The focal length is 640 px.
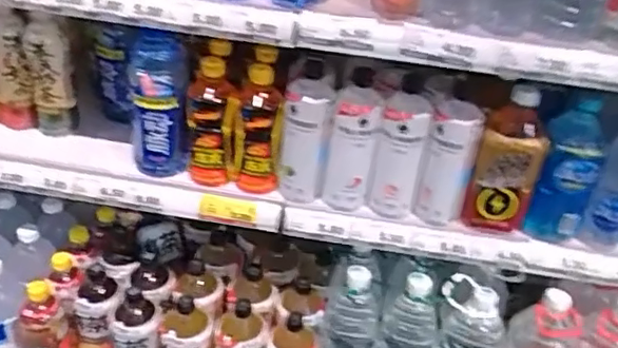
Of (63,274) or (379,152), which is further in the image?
(63,274)

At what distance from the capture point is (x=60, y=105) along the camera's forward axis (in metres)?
0.998

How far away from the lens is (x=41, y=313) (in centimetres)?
101.4

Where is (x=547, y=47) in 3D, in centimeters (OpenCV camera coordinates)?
(29.1, -15.3, 77.5)

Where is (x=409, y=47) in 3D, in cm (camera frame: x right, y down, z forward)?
(12.2, -15.3, 77.3)

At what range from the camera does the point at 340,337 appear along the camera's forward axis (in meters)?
1.019

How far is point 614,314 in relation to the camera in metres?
0.951

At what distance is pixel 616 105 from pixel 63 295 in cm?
89.3

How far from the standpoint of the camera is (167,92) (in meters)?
0.887

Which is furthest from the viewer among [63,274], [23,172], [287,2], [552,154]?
[63,274]

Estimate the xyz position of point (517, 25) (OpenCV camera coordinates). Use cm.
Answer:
(26.6, -18.9, 81.3)

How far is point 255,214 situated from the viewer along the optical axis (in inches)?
37.24

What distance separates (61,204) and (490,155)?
76.4cm

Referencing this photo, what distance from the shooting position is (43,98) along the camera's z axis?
993mm

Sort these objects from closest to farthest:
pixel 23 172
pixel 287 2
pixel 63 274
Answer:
pixel 287 2 < pixel 23 172 < pixel 63 274

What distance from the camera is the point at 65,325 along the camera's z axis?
41.67 inches

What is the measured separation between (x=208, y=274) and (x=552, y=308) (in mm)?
565

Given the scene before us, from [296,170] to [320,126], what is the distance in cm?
8.3

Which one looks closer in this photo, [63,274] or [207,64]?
[207,64]

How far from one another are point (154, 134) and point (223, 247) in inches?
11.84

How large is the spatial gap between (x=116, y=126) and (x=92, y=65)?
103mm

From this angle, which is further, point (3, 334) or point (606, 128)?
point (3, 334)

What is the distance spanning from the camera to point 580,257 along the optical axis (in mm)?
922
